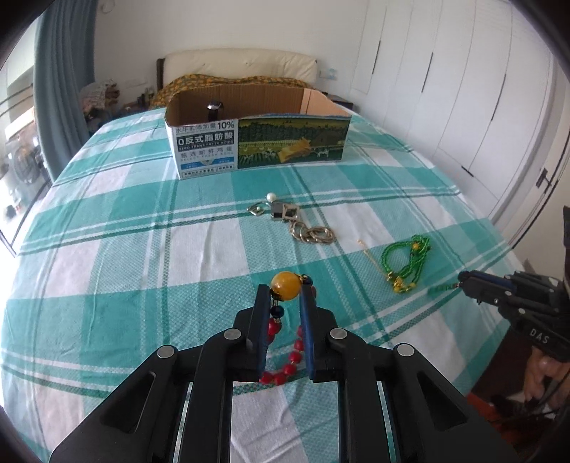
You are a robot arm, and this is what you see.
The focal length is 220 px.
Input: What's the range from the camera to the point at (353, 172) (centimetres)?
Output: 34.6 centimetres
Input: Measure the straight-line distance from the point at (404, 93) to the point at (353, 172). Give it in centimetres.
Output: 223.9 centimetres
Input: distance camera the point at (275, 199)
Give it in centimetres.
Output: 26.3 centimetres
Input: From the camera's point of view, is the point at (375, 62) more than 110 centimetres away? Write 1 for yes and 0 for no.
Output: 1
